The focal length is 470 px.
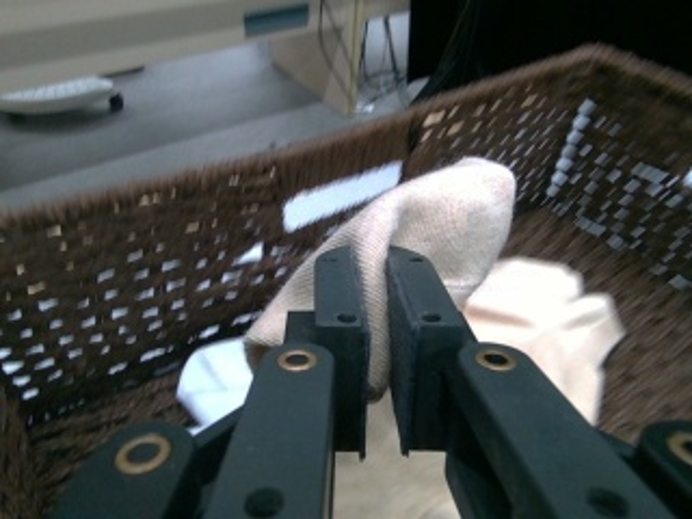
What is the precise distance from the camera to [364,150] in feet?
0.799

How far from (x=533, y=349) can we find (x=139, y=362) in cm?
21.0

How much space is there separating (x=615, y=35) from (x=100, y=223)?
4.451 ft

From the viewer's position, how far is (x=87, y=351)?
22.0cm

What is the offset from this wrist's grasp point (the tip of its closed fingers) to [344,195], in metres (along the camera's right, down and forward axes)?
(-0.004, -0.043, 0.146)

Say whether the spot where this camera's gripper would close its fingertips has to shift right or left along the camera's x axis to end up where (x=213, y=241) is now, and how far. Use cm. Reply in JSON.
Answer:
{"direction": "left", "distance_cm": 6.7}

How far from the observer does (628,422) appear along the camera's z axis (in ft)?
0.811

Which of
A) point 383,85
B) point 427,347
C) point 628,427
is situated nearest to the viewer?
point 427,347

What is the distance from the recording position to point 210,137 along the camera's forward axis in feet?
5.169

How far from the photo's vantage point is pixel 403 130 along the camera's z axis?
9.93 inches

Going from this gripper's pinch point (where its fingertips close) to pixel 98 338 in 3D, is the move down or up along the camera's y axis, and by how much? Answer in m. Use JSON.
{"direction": "down", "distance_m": 0.031}

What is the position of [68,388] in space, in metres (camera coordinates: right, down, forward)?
(-0.140, 0.065, 0.228)

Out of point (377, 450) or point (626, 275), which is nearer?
point (377, 450)

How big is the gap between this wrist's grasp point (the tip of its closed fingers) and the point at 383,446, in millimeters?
110

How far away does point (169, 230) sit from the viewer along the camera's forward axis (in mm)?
207

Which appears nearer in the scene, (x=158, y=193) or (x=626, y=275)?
(x=158, y=193)

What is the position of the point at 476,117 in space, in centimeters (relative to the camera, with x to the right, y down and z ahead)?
(7.6, -8.3, 27.9)

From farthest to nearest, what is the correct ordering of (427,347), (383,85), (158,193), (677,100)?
(383,85) → (677,100) → (158,193) → (427,347)

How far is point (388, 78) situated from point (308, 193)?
1.719 meters

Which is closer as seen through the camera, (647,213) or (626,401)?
(626,401)

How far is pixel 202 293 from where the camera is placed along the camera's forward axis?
235mm

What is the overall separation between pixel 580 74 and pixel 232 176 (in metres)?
0.239

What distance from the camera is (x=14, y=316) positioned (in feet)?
0.625

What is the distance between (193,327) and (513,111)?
22.9 centimetres

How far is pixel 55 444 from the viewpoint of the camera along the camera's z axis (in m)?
0.216

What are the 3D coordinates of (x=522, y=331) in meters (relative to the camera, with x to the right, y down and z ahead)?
(0.096, 0.040, 0.262)

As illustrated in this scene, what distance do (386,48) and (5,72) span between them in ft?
4.063
